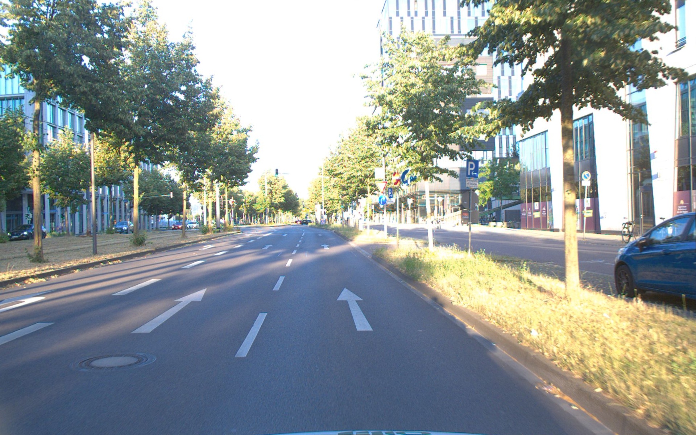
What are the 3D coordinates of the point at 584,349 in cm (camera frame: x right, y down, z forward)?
(226, 127, 573)

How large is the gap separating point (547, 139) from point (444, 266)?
30063 millimetres

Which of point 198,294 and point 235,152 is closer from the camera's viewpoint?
point 198,294

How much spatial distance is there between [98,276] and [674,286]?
44.2 ft

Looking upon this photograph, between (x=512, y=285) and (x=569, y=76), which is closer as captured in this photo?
(x=569, y=76)

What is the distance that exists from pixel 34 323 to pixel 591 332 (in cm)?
762

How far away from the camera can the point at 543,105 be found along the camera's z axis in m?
10.2

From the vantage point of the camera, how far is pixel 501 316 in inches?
307

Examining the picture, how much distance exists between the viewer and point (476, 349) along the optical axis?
6.80 meters

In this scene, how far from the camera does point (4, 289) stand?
12.8 metres

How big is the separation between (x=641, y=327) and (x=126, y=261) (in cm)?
1776

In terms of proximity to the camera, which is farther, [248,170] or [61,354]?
[248,170]

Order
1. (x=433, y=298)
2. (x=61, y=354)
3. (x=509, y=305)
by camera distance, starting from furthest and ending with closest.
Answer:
(x=433, y=298) > (x=509, y=305) > (x=61, y=354)

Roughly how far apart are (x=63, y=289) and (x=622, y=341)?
1137 cm

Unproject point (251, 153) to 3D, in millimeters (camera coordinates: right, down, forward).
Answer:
(-8775, -4975, 50229)

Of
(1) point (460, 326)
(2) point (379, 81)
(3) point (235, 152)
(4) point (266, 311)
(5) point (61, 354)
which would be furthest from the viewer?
(3) point (235, 152)

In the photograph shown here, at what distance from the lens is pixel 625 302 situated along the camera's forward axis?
840 cm

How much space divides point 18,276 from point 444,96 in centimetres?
1283

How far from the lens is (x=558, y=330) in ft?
21.2

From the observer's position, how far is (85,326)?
828 cm

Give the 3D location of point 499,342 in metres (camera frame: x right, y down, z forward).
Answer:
(1.78, 1.50, 7.15)

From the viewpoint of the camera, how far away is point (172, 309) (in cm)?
979

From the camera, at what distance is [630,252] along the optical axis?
32.9 feet
